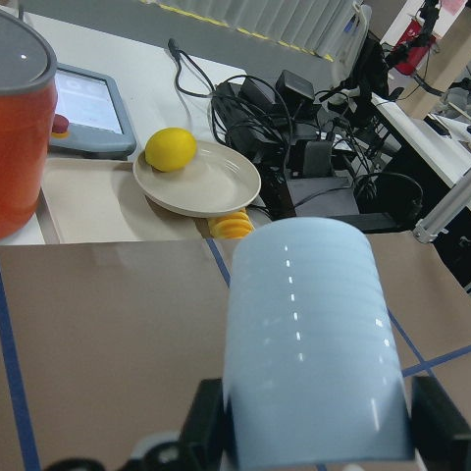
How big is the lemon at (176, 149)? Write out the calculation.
Physical size: about 7.7 cm
Edge pixels: (145, 149), (195, 149)
Apparent size = 195 - 145 = 50 px
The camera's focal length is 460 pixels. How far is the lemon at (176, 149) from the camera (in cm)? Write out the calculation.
Depth = focal length * physical size / apparent size = 460 * 7.7 / 50 = 70.8 cm
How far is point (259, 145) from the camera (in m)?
0.771
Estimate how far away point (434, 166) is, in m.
1.495
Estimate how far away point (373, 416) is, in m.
0.128
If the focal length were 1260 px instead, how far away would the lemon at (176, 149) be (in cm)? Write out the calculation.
Depth = focal length * physical size / apparent size = 1260 * 7.7 / 50 = 194.0 cm
